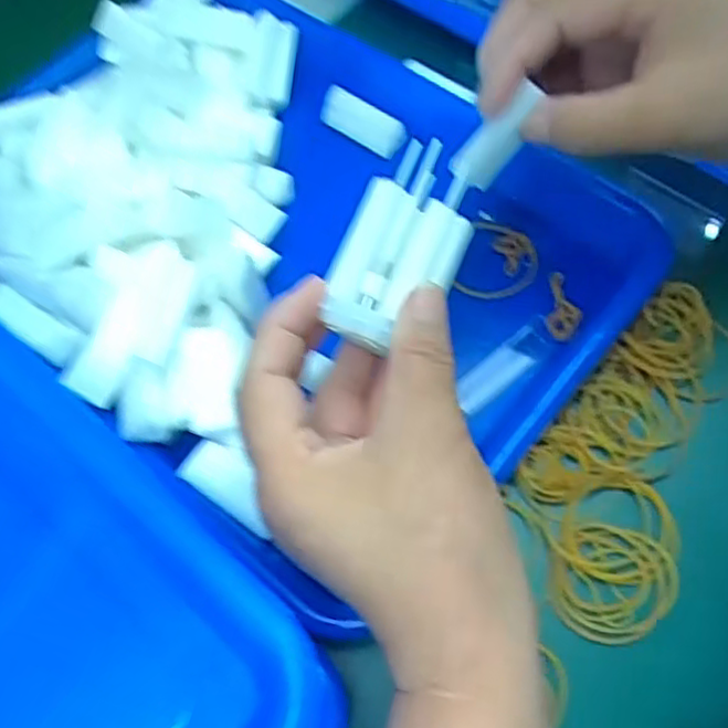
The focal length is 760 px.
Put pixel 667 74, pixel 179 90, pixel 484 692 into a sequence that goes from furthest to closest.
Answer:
pixel 179 90
pixel 667 74
pixel 484 692

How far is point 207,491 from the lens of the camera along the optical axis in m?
0.308

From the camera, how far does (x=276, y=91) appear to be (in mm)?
415

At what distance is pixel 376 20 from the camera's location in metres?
0.500

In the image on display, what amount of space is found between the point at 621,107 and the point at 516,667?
0.204m

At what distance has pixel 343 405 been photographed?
28.6 centimetres

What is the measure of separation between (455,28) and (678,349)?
0.235 meters

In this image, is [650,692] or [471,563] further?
[650,692]

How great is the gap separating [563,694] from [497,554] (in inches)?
4.17

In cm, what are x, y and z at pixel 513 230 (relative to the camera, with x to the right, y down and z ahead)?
(7.6, -6.8, 38.5)

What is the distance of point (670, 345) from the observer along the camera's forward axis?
0.348m

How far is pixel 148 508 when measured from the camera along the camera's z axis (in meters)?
0.292

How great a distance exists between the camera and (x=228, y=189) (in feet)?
1.196

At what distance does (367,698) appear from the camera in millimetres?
286

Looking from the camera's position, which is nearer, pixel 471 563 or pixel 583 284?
pixel 471 563

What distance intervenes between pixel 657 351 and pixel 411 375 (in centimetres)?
15.9

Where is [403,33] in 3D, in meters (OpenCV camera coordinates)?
(0.026, -0.213, 0.492)

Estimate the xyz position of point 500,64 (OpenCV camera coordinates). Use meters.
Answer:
(0.052, -0.114, 0.290)

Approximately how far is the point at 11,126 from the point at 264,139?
0.131 m

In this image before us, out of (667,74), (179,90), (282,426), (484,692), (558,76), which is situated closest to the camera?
(484,692)

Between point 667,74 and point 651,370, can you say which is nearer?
point 667,74

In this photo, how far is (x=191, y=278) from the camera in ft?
1.126

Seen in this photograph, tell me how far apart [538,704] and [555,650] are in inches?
3.24
